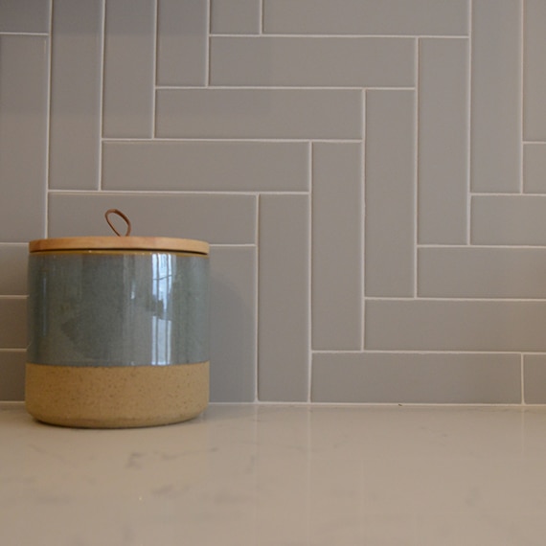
- Measured from the camera, is the wooden lid seen at (121, 244) farther than the rectangular subway tile seen at (156, 215)? Answer yes or no.
- no
- The ceramic canister seen at (117, 330) — depth?
- 92.6cm
- Along the viewing direction, how far away is the speckled beige canister base seen at (117, 395)?
- 92.1cm
- Camera-wise, the spot at (142, 429) or the spot at (231, 313), which is closer?
- the spot at (142, 429)
